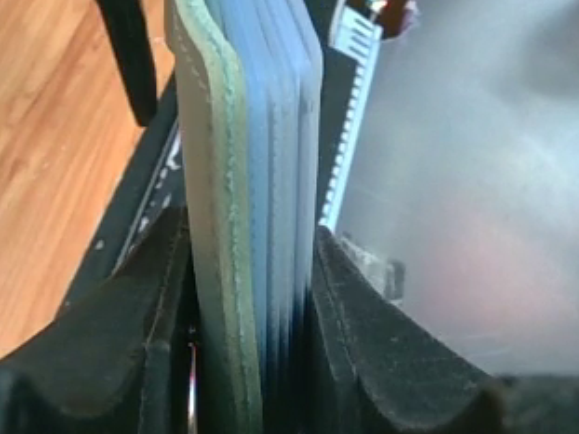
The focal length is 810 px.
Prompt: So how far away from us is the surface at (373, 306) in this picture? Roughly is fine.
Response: Around 11cm.

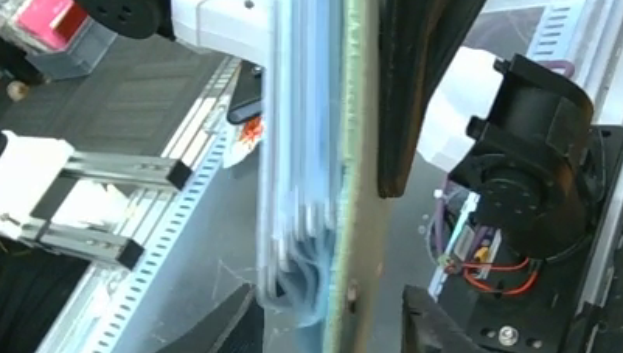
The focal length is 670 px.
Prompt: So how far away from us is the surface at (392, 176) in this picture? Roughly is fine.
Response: Around 15cm.

